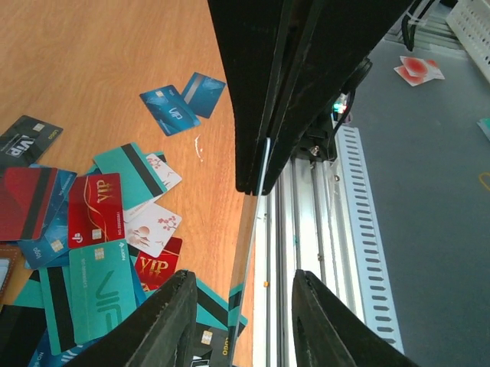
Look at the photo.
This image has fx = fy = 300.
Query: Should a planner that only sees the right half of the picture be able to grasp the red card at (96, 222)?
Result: No
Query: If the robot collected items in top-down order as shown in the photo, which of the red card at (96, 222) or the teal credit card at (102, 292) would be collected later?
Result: The teal credit card
